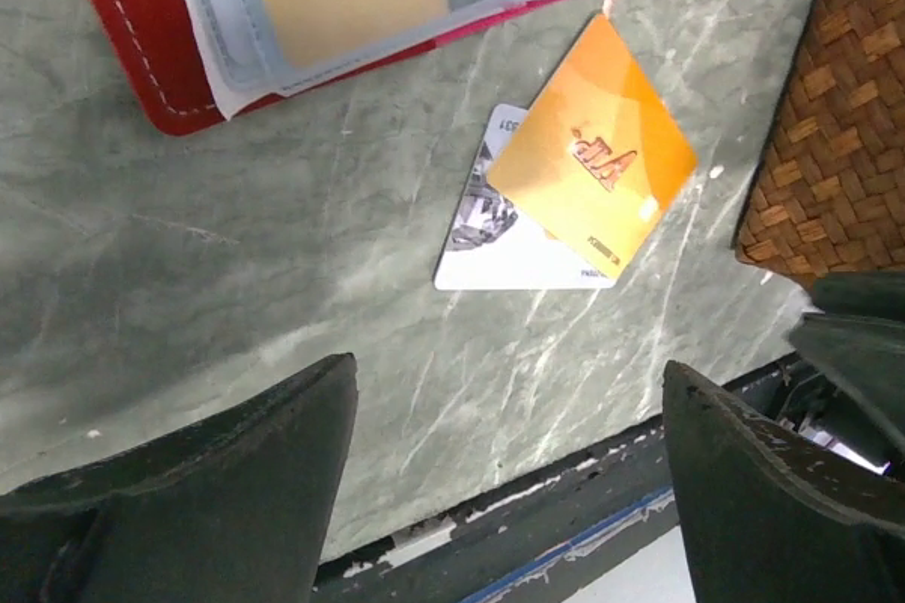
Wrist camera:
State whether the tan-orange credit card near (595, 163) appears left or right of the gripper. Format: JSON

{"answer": "right"}

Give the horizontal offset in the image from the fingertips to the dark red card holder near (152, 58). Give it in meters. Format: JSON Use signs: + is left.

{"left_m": 0.057}

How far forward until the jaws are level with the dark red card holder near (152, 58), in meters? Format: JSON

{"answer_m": 0.016}

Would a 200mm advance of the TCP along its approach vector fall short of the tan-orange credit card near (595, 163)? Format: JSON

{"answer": false}

